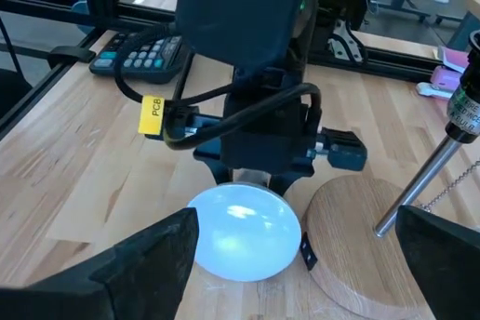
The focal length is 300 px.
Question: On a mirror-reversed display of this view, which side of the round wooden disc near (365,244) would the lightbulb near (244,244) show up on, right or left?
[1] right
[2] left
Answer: 1

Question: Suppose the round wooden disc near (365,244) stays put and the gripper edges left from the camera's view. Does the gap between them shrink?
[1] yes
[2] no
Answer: 2

